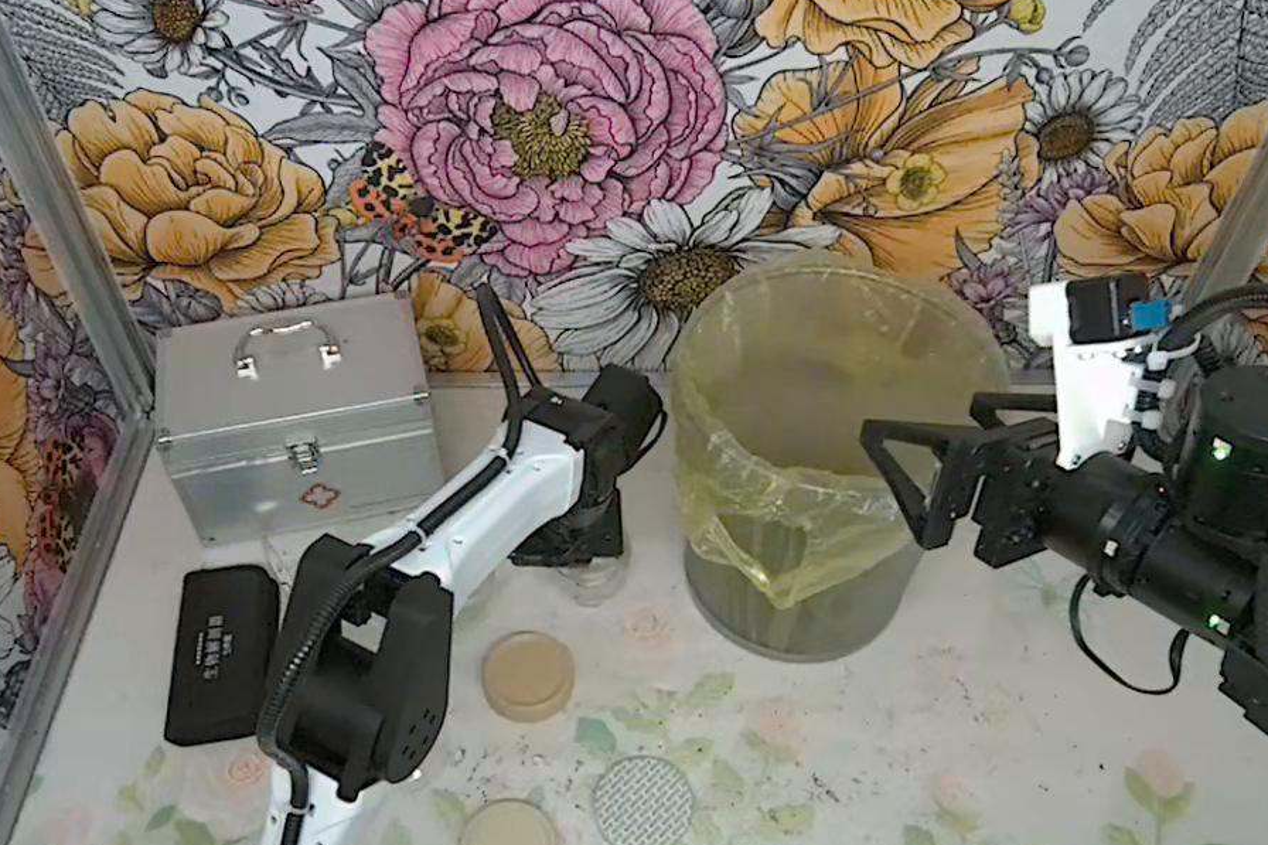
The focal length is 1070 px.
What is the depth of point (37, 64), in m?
0.979
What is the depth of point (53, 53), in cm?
97.1
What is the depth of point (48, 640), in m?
1.075
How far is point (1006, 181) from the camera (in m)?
1.081
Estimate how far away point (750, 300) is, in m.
0.924
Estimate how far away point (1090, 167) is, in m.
1.070
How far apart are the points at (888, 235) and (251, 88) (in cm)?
64.8
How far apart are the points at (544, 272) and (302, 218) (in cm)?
25.5
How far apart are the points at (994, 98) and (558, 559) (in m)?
0.599
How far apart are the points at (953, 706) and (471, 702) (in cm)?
43.7
